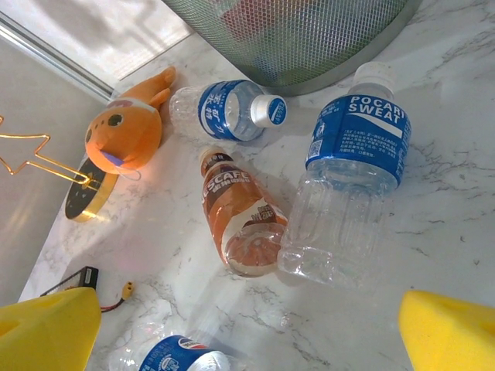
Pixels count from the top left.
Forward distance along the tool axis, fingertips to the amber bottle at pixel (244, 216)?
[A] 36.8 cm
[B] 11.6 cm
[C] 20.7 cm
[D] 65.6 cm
[B]
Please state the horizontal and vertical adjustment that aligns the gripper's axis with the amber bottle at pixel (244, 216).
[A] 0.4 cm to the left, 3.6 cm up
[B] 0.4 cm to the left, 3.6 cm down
[B]
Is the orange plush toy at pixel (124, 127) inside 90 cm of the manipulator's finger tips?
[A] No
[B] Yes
[B]
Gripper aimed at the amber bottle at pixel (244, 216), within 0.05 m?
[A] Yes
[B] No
[A]
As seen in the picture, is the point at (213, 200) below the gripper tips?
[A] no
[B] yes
[A]
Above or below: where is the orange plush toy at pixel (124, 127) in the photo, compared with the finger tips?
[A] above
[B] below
[A]
